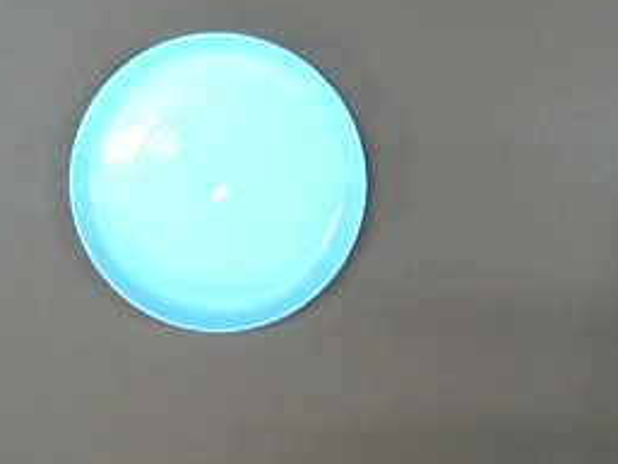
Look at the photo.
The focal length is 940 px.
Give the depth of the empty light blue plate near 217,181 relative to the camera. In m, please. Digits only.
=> 0.598
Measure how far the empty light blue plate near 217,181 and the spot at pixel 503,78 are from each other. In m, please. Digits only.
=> 0.195
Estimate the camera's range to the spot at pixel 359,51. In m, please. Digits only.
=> 0.608
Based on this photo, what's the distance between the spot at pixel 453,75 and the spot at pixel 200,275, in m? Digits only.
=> 0.206
